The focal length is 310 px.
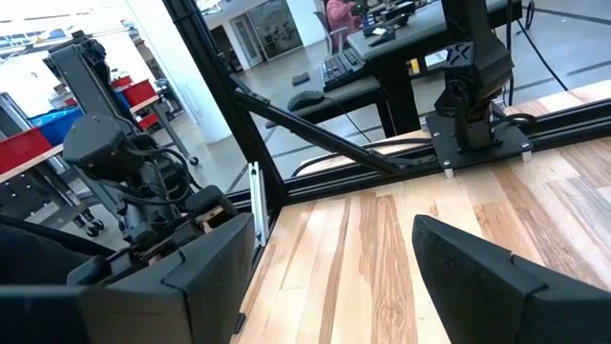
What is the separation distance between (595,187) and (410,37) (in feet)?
1.957

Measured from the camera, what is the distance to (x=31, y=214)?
103.18 inches

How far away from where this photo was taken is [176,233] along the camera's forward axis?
0.312 m

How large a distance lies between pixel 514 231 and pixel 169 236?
0.383 metres

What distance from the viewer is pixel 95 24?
3713 millimetres

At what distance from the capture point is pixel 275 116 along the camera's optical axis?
1.727 ft

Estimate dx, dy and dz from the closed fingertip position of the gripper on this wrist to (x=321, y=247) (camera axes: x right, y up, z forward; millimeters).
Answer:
(13, -93, 362)

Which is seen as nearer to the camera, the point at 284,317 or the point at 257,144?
the point at 284,317

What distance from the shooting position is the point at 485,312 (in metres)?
0.070

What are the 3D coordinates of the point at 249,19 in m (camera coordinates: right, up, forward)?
(-0.857, 2.361, 4.750)

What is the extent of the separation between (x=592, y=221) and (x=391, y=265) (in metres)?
0.219

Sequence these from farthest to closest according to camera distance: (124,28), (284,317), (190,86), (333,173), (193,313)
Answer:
1. (124,28)
2. (190,86)
3. (333,173)
4. (284,317)
5. (193,313)

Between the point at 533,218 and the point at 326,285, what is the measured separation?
262 millimetres

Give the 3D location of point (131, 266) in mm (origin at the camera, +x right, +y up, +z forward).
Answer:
(-167, -89, 295)

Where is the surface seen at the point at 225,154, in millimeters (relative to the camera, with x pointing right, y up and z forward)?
(-964, 231, 3762)

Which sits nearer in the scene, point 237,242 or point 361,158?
point 237,242

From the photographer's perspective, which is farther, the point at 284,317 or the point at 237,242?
the point at 284,317

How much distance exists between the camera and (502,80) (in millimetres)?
427

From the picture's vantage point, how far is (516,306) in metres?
0.061

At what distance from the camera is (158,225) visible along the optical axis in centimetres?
31.2

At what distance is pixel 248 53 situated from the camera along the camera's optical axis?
498.5 centimetres

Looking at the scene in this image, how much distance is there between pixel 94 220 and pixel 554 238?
11.194 ft

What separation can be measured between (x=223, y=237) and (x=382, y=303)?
31.4cm

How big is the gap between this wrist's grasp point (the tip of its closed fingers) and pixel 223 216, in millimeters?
286

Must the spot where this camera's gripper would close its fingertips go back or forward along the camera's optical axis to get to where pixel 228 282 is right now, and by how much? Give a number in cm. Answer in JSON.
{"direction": "back", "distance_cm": 2.7}

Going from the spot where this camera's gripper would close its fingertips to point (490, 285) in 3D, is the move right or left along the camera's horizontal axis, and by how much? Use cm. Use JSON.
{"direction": "right", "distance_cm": 3.0}

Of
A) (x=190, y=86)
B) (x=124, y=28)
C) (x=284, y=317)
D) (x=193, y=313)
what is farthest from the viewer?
(x=124, y=28)
